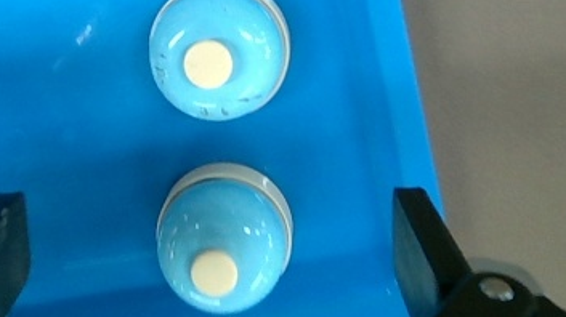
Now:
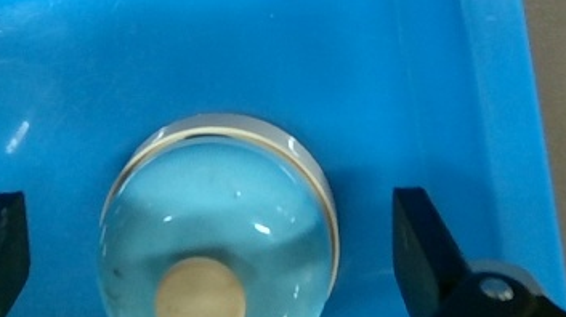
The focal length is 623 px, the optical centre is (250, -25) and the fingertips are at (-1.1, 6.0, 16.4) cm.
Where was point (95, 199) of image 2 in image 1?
[144, 35]
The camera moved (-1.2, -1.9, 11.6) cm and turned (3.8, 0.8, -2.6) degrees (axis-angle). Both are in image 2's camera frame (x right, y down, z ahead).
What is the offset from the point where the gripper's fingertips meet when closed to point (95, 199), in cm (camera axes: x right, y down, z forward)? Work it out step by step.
Match in image 1: (144, 35)
Lens distortion: small
Without the rotation = (144, 35) rotated by (-3.8, -0.8, 2.6) degrees = (131, 72)
Parallax in y = 72 − 199 = -127 px
Pixels from centre = 72 − (-25) = 97 px
Depth = (focal length × move down − pixels from centre × move ahead) / parallax = (623 × (-1.9) − 97 × 11.6) / (-127) = (-1183.7 − 1125.2) / (-127) = -2308.9 / (-127) = 18.2 cm
Right of the camera = (x − centre x) × depth / focal length = (95 − 250) × 18.2 / 623 = -4.5 cm
Down from the camera = (y − centre y) × depth / focal length = (199 − (-25)) × 18.2 / 623 = 6.5 cm
Offset = (right, down, depth) − fingertips = (-4.5, 6.5, 18.2) − (-1.1, 6.0, 16.4) = (-3.4, 0.5, 1.8) cm
Between the fingers? no
